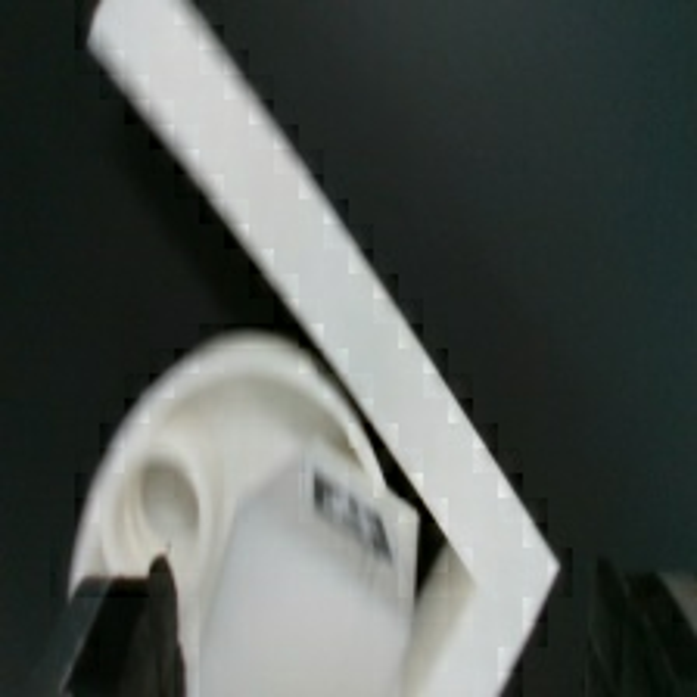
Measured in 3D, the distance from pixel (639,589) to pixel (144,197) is 16 centimeters.
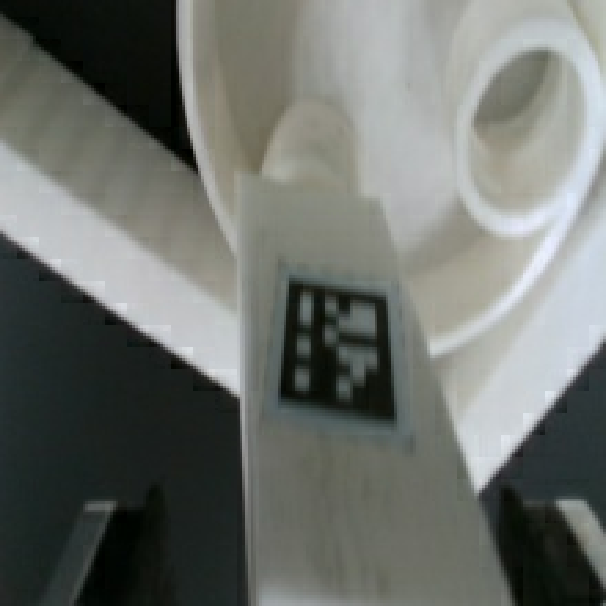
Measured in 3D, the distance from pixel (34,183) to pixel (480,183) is 12 centimeters.
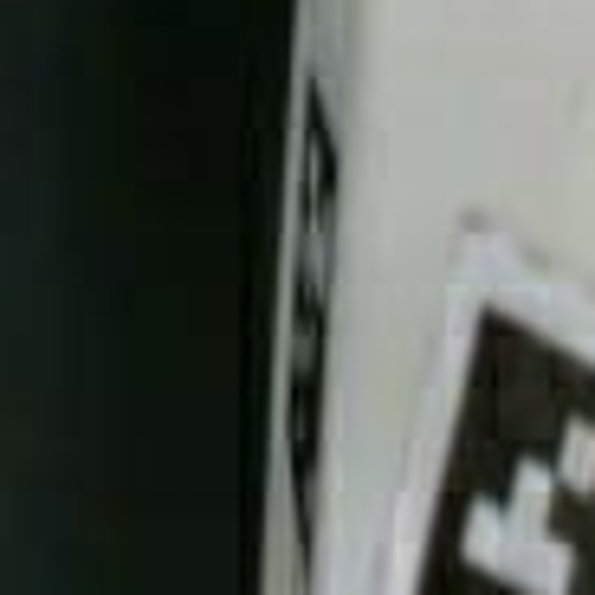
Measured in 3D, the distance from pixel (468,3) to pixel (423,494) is 2 centimeters.
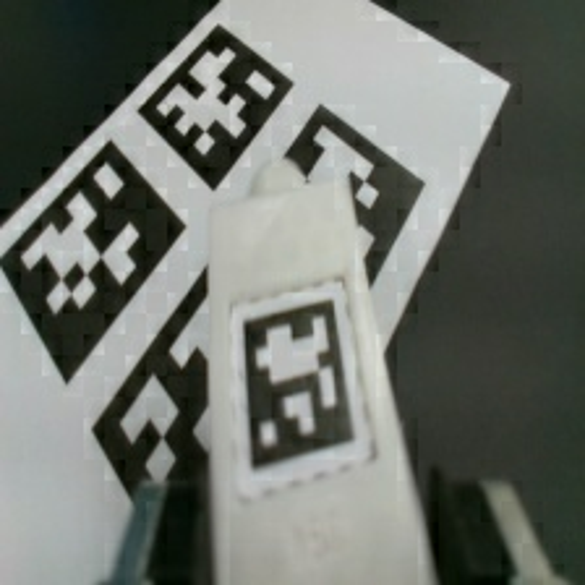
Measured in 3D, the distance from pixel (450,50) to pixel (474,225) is 6 centimeters.
